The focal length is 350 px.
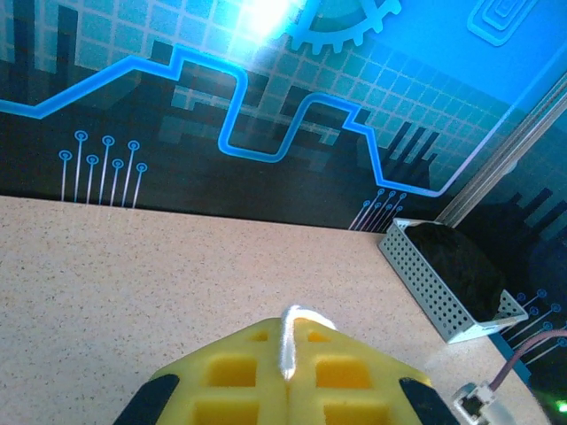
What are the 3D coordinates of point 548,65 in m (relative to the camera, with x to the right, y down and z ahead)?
(0.541, -0.300, 0.696)

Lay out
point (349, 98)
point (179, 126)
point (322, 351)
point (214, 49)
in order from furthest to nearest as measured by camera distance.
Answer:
point (349, 98) → point (179, 126) → point (214, 49) → point (322, 351)

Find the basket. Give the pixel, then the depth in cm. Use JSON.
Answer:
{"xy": [425, 288], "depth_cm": 72.4}

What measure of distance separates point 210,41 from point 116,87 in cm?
14.7

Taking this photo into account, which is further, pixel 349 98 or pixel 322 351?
pixel 349 98

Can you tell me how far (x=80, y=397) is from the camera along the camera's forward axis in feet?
1.212

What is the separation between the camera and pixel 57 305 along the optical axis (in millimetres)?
432

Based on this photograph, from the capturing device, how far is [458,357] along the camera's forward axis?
2.186 feet

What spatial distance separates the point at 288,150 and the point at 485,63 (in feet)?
1.339

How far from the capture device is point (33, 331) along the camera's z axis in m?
0.399

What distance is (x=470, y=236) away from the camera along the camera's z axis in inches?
34.89

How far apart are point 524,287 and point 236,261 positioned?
64.6 centimetres

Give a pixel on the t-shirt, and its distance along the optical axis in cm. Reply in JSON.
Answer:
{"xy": [289, 341], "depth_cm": 7.6}

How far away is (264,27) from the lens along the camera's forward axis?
19.25 inches

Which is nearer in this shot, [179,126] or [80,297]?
[80,297]

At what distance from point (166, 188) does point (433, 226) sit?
63.1 centimetres

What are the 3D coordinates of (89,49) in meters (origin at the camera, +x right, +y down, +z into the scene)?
(-0.251, -0.210, 0.440)

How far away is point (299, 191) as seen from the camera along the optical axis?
0.723 meters

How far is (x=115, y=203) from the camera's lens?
0.602 metres
